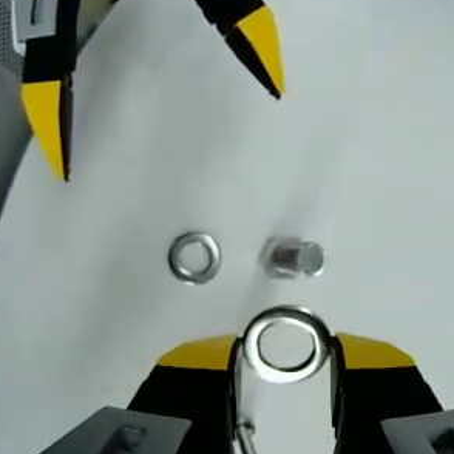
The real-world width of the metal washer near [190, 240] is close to 1.4 inches.
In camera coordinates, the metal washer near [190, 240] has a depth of 8.5 inches.
